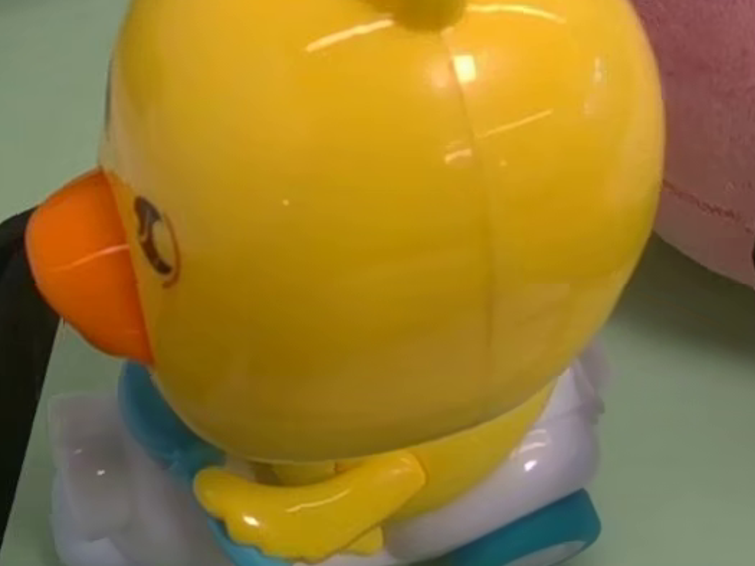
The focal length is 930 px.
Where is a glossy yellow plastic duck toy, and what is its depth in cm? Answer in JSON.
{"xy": [342, 244], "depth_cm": 7.0}
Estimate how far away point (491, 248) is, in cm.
7.1
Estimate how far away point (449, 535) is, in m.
0.136
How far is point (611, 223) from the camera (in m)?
0.076
